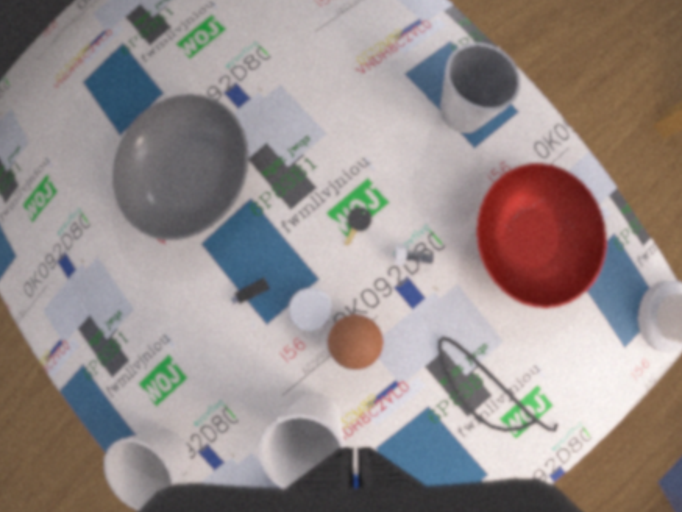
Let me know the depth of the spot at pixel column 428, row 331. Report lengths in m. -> 0.457
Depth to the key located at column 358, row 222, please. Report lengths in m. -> 0.463
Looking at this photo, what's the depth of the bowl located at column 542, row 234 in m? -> 0.451
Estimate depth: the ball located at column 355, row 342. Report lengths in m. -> 0.404
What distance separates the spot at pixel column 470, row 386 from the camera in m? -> 0.451
